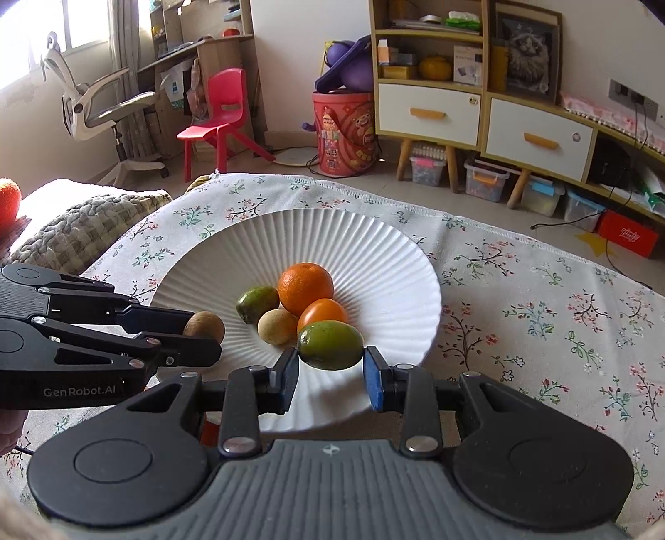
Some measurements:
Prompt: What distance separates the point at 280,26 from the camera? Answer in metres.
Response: It's about 1.122m away.

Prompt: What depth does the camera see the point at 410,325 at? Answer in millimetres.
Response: It's 186mm away.

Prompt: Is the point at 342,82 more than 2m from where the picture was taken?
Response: No

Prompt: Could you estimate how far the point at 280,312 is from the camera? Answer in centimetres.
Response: It's about 21.1cm away.

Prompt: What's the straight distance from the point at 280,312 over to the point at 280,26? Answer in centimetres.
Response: Just about 159.0cm.

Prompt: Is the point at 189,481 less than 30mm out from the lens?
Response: No

